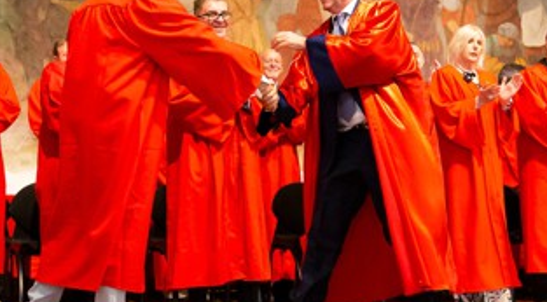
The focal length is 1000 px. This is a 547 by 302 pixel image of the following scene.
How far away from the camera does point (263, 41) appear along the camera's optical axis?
11184 millimetres

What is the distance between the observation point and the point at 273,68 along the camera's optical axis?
7.79 m

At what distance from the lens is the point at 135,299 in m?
8.74

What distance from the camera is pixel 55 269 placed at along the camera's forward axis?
4651 mm

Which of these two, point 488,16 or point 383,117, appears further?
point 488,16

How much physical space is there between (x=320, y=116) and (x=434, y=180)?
26.1 inches

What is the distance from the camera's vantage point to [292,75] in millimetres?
5289

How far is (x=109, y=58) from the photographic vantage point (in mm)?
4741

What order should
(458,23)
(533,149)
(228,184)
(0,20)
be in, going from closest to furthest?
(228,184) < (533,149) < (0,20) < (458,23)

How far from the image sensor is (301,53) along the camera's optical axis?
520cm

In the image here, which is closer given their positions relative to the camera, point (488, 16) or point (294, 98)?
point (294, 98)

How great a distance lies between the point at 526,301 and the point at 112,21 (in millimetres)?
5397

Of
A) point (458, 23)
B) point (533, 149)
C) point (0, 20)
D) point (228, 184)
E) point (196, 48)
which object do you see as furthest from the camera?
point (458, 23)

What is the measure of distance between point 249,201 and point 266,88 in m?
1.42

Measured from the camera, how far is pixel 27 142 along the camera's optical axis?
9929 millimetres

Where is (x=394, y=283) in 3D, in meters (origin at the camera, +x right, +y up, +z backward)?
(0.61, -0.67, -5.18)

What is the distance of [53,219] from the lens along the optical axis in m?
4.77

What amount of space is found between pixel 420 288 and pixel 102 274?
1.51 metres

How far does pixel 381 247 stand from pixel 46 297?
1.72 meters

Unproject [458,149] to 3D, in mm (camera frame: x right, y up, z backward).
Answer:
(1303, 17, -7212)

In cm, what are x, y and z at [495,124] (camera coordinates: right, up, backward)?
(164, 20, -760)

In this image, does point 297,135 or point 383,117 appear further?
point 297,135

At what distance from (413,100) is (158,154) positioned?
4.47 ft
